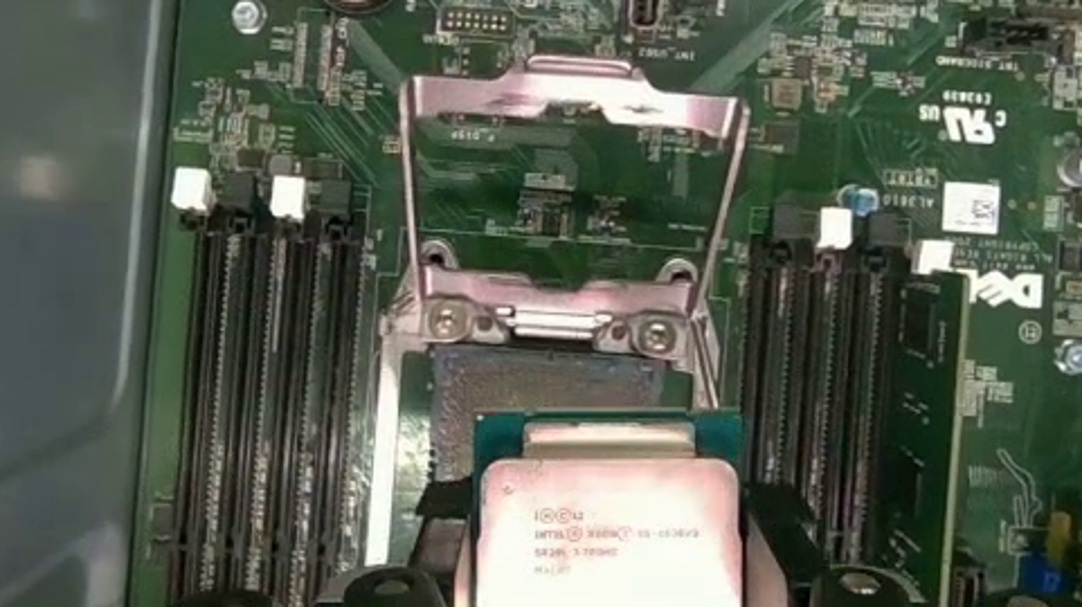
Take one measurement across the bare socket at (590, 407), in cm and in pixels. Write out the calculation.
Real span: about 5.9 cm
Endpoints: (429, 412), (690, 405)
Span in the image = sqrt((690 - 429)^2 + (412 - 405)^2) = 261 px
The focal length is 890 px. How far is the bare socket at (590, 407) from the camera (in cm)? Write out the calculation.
Depth = focal length * real span / span in the image = 890 * 5.9 / 261 = 20.1 cm
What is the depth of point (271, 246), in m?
0.198
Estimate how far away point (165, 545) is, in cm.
19.9
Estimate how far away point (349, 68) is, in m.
0.204
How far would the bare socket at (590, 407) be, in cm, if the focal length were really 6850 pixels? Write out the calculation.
Depth = focal length * real span / span in the image = 6850 * 5.9 / 261 = 154.8 cm
